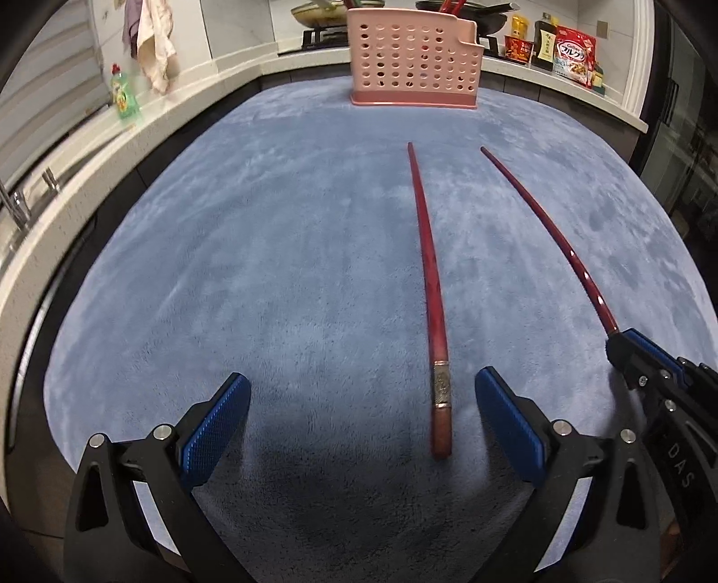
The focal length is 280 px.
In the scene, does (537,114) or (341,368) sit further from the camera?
(537,114)

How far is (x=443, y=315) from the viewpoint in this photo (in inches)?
4.96

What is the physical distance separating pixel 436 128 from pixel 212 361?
0.302m

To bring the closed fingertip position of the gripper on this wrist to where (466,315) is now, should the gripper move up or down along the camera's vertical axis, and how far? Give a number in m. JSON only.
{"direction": "up", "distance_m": 0.023}

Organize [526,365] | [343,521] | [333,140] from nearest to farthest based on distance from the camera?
[343,521] → [526,365] → [333,140]

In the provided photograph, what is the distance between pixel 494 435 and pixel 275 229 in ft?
0.544

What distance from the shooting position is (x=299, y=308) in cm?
13.4

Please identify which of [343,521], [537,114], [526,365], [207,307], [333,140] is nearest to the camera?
[343,521]

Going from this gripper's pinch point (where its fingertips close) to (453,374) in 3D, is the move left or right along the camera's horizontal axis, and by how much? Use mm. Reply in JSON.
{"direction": "right", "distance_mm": 41}

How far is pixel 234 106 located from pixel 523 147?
0.590 meters

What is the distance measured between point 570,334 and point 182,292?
0.224 m

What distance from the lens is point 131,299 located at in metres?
0.143

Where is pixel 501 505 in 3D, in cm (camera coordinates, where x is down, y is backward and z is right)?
(8.7, -7.5, 5.8)

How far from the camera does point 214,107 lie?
405mm

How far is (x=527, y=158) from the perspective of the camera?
0.225 m

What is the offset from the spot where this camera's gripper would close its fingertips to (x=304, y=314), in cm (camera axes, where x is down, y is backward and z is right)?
(-2.4, -0.2, -2.7)

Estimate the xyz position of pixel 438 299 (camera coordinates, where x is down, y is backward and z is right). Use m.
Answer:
(0.004, -0.130, 0.038)

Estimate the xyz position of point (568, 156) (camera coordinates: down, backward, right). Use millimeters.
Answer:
(-168, -241, 261)

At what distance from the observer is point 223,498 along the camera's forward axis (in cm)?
8.1

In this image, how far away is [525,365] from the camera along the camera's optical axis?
11.0cm

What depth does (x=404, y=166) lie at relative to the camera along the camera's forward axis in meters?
0.206

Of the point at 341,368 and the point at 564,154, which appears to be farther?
the point at 564,154

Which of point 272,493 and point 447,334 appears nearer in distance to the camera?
point 272,493

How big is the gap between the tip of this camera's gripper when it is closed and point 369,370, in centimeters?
1.6

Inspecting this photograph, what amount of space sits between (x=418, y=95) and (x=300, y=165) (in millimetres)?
223

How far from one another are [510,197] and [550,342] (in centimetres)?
12.1

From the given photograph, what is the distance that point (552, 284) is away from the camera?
0.445 ft
